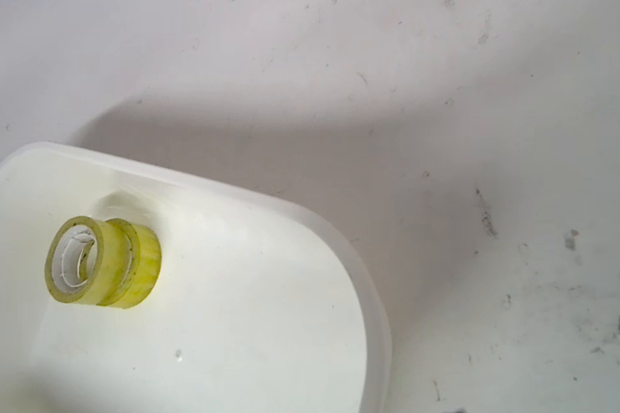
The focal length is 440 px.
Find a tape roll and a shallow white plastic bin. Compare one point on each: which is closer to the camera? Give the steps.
Tape roll: pixel (137, 283), depth ≈ 24.8 cm
Shallow white plastic bin: pixel (249, 359), depth ≈ 22.2 cm
Depths: 22.2 < 24.8
Answer: shallow white plastic bin
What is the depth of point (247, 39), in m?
0.28
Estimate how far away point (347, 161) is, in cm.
22.9
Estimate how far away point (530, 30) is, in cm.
20.7
